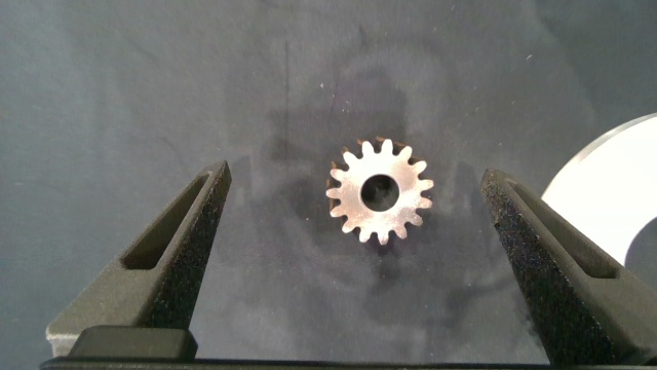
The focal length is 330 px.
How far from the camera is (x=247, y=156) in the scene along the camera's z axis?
0.503 ft

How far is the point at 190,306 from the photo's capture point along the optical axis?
0.090m

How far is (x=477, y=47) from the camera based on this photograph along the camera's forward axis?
14.5cm

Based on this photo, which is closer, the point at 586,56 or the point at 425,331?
the point at 586,56

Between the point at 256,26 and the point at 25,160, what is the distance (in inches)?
4.88

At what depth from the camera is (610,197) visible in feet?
0.502

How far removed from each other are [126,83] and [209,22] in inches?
1.82

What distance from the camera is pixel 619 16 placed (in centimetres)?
14.3

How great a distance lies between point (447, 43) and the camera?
144 millimetres

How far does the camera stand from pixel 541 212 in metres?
0.097

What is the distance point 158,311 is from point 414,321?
0.135 m

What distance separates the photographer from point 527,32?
0.144 metres

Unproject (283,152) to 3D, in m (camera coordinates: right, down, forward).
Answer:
(-0.020, -0.015, 0.153)

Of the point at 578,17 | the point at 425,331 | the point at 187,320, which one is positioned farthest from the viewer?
the point at 425,331

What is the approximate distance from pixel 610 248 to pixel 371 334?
123 mm

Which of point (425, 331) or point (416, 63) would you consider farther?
point (425, 331)

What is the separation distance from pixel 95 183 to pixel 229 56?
3.42 inches

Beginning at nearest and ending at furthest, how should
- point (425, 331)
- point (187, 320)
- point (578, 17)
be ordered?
point (187, 320)
point (578, 17)
point (425, 331)

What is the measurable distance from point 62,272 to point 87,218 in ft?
0.107

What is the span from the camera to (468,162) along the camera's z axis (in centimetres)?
15.5

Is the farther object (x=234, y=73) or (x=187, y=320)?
(x=234, y=73)

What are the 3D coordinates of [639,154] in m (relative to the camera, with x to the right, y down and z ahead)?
(0.141, -0.014, 0.150)

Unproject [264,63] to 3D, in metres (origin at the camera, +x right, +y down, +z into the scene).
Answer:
(-0.028, -0.053, 0.146)
